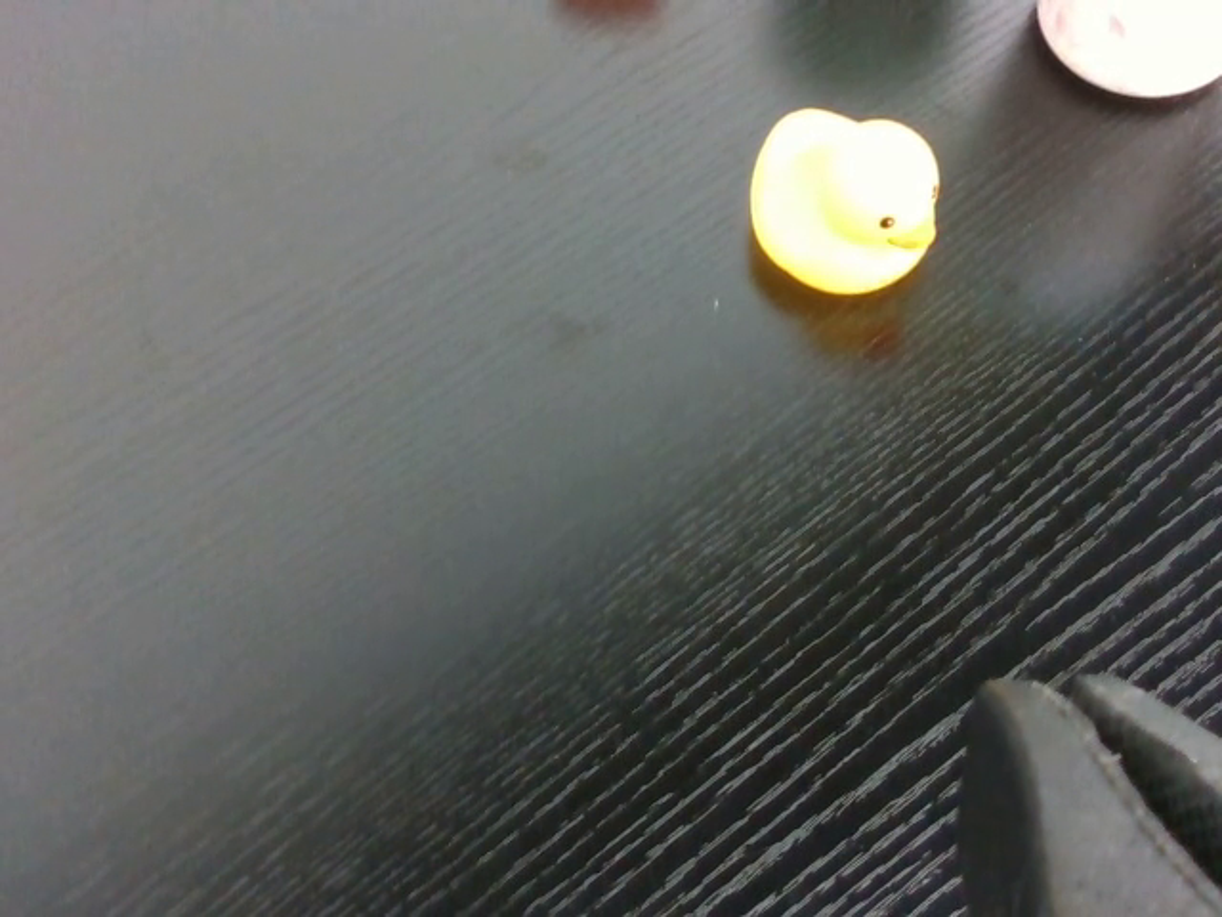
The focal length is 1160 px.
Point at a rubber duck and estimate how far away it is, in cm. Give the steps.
Position in the image: (842, 197)
Opposite edges: (831, 292), (856, 120)
Span in pixels = √((856 - 831)² + (292 - 120)²) = 174 px
Actual span ≈ 4.4 cm
Distance = focal length × actual span / span in pixels = 1160 × 4.4 / 174 = 29.3 cm
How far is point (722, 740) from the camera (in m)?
0.098
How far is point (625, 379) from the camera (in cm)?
30.8
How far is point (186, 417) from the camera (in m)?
0.312
